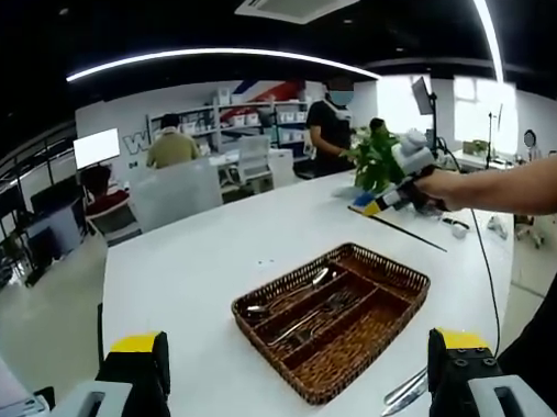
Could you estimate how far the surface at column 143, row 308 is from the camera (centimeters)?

47.0 cm.

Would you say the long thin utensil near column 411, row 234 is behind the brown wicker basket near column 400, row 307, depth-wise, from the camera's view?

Yes.

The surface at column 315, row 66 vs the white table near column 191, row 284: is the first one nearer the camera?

No.

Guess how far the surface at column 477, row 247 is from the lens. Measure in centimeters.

54.8 cm.

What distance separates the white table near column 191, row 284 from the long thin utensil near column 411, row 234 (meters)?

0.699 m.

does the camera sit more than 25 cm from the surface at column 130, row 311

Yes.

